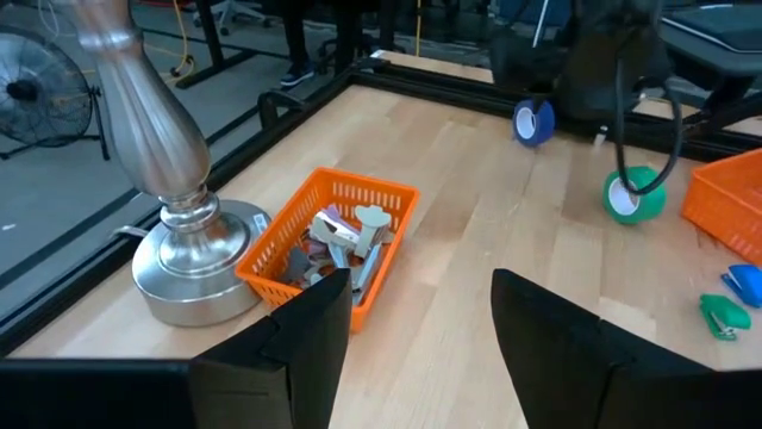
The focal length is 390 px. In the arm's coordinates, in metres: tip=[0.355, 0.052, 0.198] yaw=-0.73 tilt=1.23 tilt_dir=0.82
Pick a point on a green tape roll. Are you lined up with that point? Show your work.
Green tape roll: at (631, 209)
Where the gripper would land if it went straight down: below the image
Error right in the image ≈ 0.267 m
Error up in the image ≈ 0.255 m
Image right, in the arm's axes = (cos(yaw), sin(yaw)) = (cos(-0.73), sin(-0.73)) = (0.745, -0.667)
Image up, in the arm's axes = (-sin(yaw), cos(yaw)) = (0.667, 0.745)
Move = error right · image right + error up · image up = 0.267 · (0.745, -0.667) + 0.255 · (0.667, 0.745) = (0.369, 0.012) m
Goal = tip + move = (0.355, 0.052) + (0.369, 0.012) = (0.724, 0.064) m
Distance to move = √(0.369² + 0.012²) = 0.369 m
Lined up (within 0.02 m)? 0.369 ≥ 0.02, so no
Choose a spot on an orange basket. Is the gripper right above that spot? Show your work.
Orange basket: at (723, 198)
Where the gripper would land if it went straight down: below the image
Error right in the image ≈ 0.344 m
Error up in the image ≈ 0.241 m
Image right, in the arm's axes = (cos(yaw), sin(yaw)) = (cos(-0.73), sin(-0.73)) = (0.745, -0.667)
Image up, in the arm's axes = (-sin(yaw), cos(yaw)) = (0.667, 0.745)
Move = error right · image right + error up · image up = 0.344 · (0.745, -0.667) + 0.241 · (0.667, 0.745) = (0.417, -0.050) m
Goal = tip + move = (0.355, 0.052) + (0.417, -0.050) = (0.772, 0.002) m
Distance to move = √(0.417² + (-0.050)²) = 0.420 m
Lined up (within 0.02 m)? 0.420 ≥ 0.02, so no
